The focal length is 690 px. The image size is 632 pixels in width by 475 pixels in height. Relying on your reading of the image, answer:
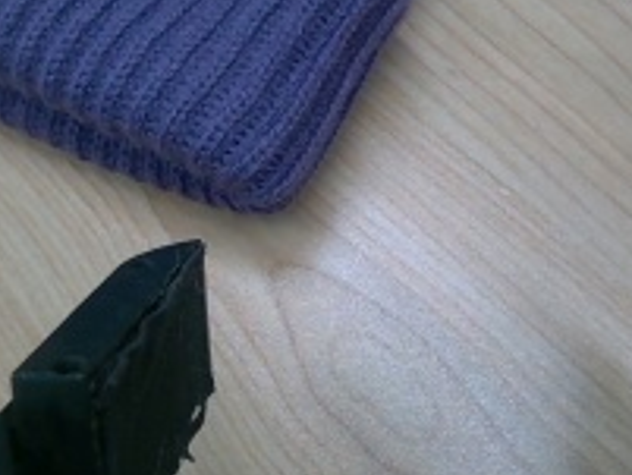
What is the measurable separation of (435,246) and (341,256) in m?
0.02

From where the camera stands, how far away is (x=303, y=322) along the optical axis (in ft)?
0.43

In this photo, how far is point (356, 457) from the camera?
12.0cm

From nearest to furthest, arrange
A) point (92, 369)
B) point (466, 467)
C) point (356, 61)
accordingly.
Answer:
1. point (92, 369)
2. point (466, 467)
3. point (356, 61)

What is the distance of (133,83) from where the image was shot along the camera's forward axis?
13.0 cm

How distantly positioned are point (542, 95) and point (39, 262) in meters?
0.11

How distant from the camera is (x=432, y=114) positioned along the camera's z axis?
14.9 centimetres

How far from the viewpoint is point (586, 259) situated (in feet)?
0.43

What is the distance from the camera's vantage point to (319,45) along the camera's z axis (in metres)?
0.13

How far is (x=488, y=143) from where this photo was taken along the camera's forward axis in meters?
0.14

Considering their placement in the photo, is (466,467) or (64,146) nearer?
(466,467)

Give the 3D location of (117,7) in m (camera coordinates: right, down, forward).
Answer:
(-0.039, -0.045, 0.138)

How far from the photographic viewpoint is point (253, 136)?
12.6 cm

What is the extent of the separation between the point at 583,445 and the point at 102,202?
107 mm

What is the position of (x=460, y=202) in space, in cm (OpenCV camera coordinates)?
(3.0, -0.7, 13.9)

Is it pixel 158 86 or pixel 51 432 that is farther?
pixel 158 86

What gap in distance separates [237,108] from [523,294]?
6.4cm

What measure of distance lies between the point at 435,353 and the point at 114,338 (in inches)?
2.77

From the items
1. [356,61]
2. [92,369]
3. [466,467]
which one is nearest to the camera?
[92,369]

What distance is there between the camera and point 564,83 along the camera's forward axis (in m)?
0.15

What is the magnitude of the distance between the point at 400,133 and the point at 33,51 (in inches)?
2.93

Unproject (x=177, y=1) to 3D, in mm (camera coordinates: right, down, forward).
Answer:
(-27, -47, 138)

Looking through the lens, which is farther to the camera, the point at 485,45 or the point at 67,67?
the point at 485,45
